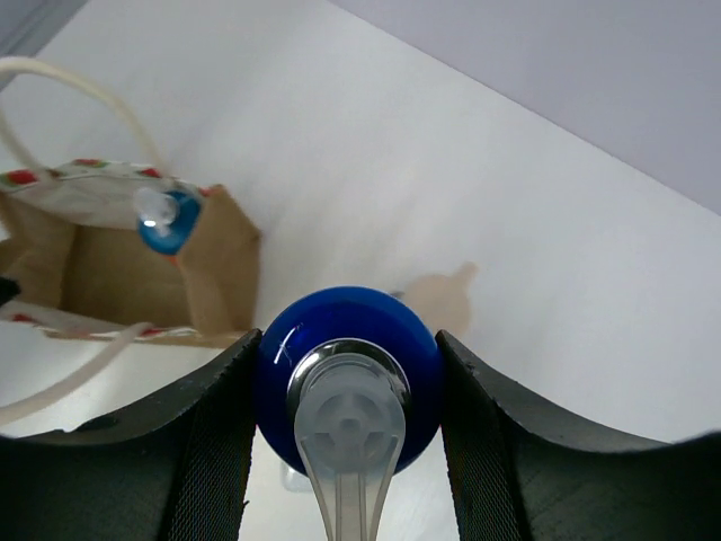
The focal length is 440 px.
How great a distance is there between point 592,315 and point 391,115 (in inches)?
13.62

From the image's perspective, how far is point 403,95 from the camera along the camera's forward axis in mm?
572

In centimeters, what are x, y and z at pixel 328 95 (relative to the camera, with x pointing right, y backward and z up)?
(-4.1, -56.6, 23.0)

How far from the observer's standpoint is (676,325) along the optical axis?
1.704 ft

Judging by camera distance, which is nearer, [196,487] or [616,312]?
[196,487]

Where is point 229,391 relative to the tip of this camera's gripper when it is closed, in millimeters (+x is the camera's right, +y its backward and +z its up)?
(-26, 48, -7)

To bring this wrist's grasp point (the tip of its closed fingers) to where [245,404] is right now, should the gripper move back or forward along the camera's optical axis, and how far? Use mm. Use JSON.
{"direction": "back", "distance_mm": 33}

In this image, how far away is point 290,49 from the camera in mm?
579

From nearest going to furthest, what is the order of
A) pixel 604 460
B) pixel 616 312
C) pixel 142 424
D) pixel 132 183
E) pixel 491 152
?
pixel 604 460 < pixel 142 424 < pixel 132 183 < pixel 616 312 < pixel 491 152

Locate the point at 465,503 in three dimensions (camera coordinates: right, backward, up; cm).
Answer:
(2.3, -9.8, -5.1)

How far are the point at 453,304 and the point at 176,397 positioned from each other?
232 millimetres

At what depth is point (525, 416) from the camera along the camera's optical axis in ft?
0.254

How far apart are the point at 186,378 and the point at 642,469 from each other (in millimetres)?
86

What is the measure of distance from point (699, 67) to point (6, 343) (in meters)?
0.753

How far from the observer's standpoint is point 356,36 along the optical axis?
1.931ft

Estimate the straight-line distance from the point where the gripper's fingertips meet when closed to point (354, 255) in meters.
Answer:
0.371

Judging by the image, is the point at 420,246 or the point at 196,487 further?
the point at 420,246

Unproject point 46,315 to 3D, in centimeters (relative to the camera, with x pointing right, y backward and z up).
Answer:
(-27.5, -38.2, -3.6)

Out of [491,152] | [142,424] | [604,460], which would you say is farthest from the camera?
[491,152]

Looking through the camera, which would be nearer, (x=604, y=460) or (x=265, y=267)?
(x=604, y=460)

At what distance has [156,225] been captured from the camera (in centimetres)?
34.9

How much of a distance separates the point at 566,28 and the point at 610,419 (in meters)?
0.422

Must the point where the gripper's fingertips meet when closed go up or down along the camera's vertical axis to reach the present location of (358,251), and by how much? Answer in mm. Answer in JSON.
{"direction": "up", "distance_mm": 46}

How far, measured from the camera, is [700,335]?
0.518 m

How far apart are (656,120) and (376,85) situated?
328mm

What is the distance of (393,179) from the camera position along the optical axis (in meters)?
0.543

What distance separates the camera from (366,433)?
9.3 centimetres
